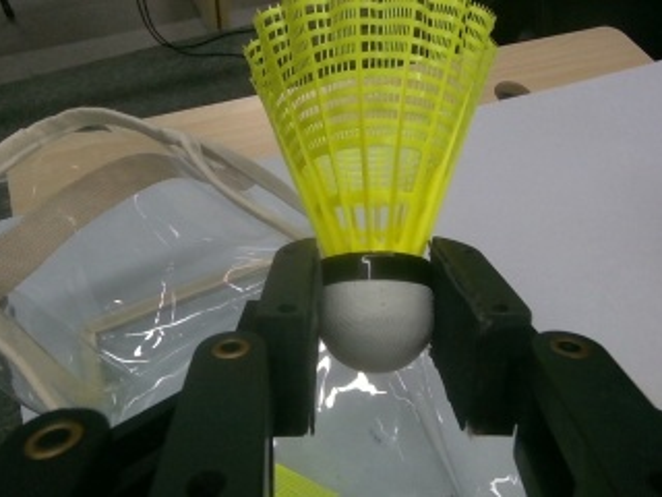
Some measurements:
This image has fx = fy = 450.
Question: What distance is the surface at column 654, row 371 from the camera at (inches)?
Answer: Roughly 14.5 in from the viewpoint.

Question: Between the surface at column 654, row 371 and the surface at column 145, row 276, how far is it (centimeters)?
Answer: It's about 42.1 cm.

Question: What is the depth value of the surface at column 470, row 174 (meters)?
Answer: It's about 0.448 m away.

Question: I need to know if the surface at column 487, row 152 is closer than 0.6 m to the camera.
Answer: Yep.

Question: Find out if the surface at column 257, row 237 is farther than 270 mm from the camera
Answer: Yep.

